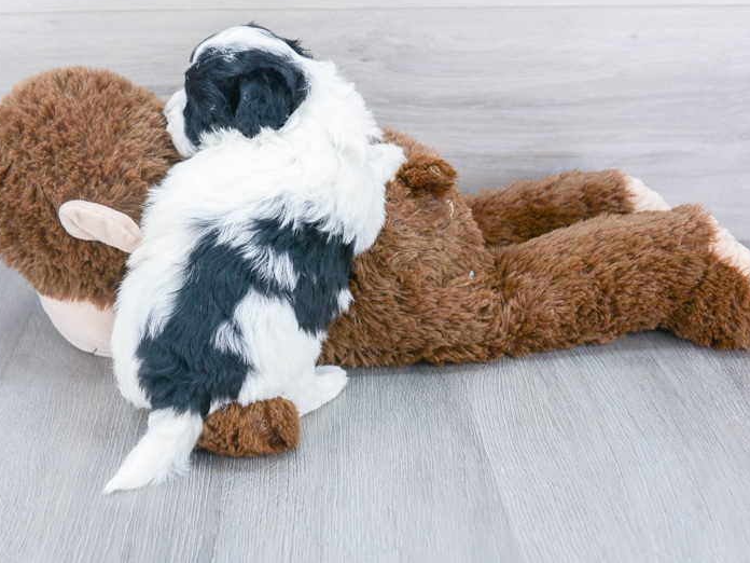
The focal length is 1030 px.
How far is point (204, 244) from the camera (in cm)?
66.4
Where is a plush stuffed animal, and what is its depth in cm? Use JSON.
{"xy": [413, 268], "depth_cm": 74.6}
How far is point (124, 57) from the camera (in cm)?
86.8
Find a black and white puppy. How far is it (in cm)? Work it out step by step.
Location: (245, 243)
Edges: (164, 479), (306, 52)
Size in pixels = sqrt((306 - 164)^2 + (479 - 52)^2) = 450 px
True size ≈ 29.3 cm
Depth = focal length * true size / size in pixels = 1030 * 29.3 / 450 = 67.1 cm
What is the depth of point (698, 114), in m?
0.890
